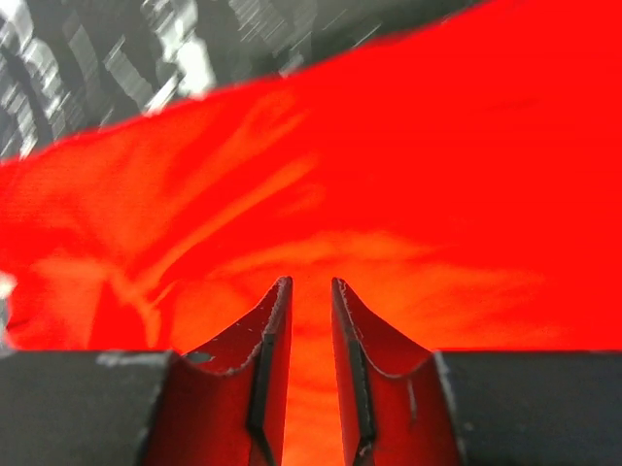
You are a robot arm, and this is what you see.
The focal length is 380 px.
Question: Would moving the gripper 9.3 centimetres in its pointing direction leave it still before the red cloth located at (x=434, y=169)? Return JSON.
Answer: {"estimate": false}

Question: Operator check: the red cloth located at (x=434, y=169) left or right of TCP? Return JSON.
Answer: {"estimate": "right"}

